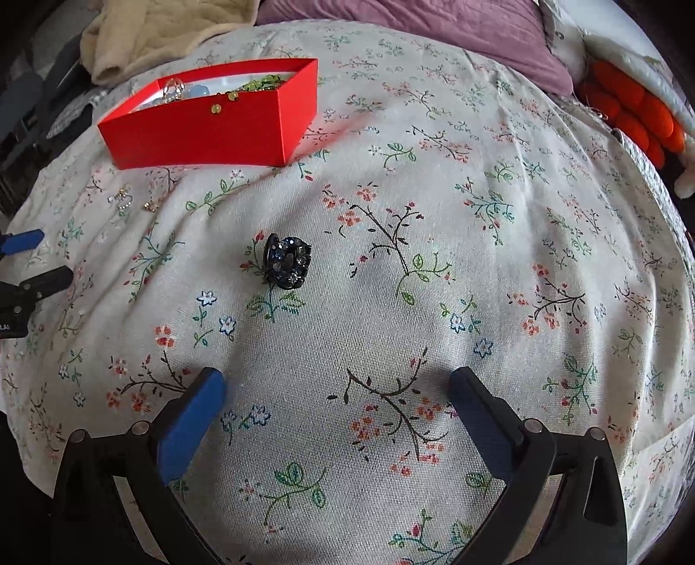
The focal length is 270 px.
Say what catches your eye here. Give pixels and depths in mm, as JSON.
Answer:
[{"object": "box", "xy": [209, 135], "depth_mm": 144}]

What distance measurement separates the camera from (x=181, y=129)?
0.14 metres

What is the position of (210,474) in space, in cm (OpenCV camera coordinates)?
(-5.2, 7.3, 8.0)

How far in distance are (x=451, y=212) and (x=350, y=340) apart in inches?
3.98

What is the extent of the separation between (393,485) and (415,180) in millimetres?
167

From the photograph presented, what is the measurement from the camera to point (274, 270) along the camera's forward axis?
114 mm

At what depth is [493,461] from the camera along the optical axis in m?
0.06

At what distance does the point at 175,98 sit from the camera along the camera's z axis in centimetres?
14.5

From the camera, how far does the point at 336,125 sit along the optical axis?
0.20 metres

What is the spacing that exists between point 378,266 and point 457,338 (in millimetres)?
51

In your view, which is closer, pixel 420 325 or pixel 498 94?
pixel 420 325

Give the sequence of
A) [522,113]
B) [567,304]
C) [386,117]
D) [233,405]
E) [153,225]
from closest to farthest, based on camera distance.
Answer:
[233,405], [567,304], [153,225], [386,117], [522,113]

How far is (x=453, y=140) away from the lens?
190 millimetres

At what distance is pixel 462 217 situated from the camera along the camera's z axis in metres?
0.15

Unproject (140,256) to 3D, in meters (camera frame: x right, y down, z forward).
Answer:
(-0.124, -0.023, 0.130)

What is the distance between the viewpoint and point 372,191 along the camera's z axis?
150 millimetres

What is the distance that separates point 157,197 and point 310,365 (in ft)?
0.54

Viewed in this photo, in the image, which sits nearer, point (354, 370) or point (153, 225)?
point (354, 370)
